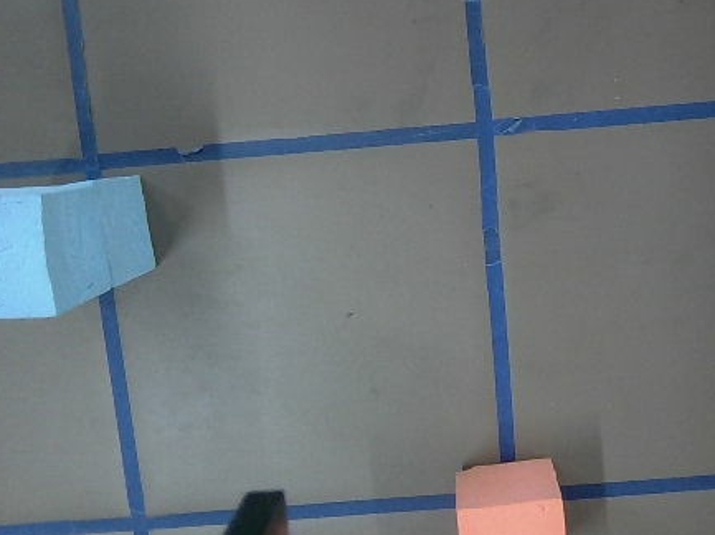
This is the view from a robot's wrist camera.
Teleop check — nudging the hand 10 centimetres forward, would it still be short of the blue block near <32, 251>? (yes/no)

yes

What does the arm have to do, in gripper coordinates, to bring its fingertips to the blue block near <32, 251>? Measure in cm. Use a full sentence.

Using the gripper's own axes, the move from the fingertips to the blue block near <32, 251> is 21.5 centimetres left, 2.4 centimetres up and 20.6 centimetres forward.

